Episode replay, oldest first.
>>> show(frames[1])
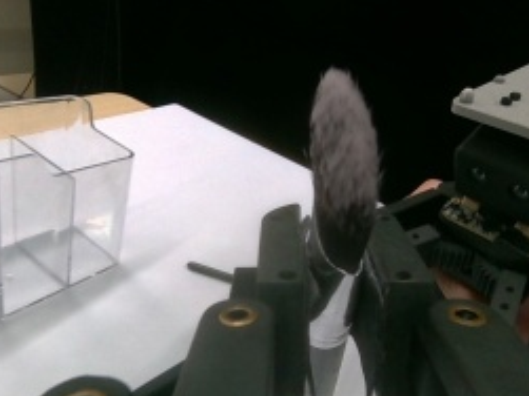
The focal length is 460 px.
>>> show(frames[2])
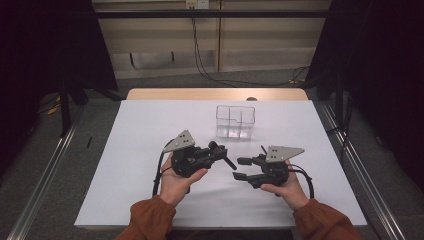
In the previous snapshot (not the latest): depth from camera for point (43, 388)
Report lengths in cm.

22.5

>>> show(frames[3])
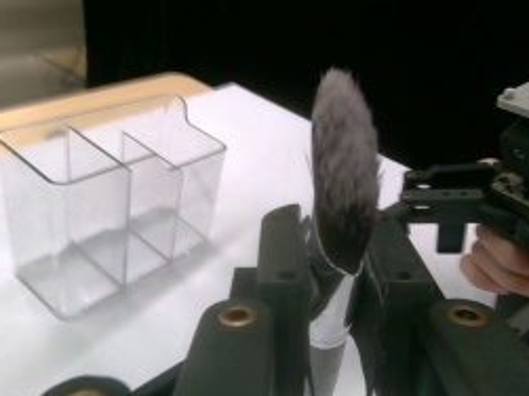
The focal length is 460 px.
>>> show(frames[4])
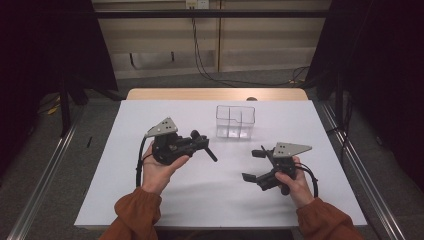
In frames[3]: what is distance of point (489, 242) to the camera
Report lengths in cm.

27.1

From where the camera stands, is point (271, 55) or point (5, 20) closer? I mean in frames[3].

point (271, 55)

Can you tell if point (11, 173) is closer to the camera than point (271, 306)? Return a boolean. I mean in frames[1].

False

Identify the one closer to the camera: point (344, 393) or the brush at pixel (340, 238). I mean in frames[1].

brush at pixel (340, 238)

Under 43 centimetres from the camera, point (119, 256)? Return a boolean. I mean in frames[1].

True

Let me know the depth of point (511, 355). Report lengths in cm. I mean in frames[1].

5.9

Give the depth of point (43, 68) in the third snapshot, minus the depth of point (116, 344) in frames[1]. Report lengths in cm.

125.0

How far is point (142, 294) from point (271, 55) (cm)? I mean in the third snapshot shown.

88.5

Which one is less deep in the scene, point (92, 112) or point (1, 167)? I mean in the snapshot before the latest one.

point (1, 167)

